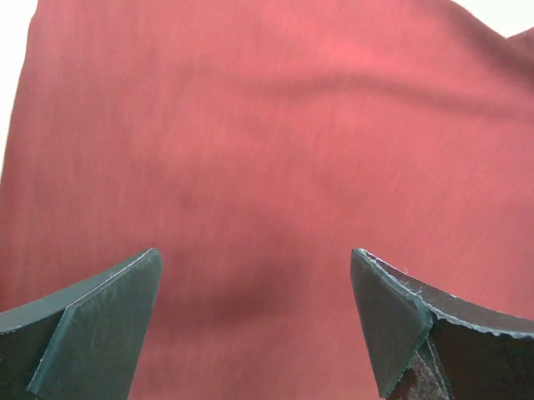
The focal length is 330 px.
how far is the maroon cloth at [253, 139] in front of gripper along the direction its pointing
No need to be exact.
0.09 meters ahead.
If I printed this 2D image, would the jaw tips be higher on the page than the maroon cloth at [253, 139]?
No.
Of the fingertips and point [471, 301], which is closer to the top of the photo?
The fingertips are nearer the top of the photo than point [471, 301].
